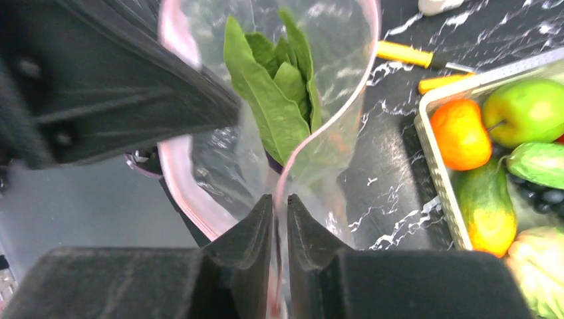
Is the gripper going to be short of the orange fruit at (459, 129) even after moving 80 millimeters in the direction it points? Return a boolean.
True
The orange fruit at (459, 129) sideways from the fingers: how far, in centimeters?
19.4 right
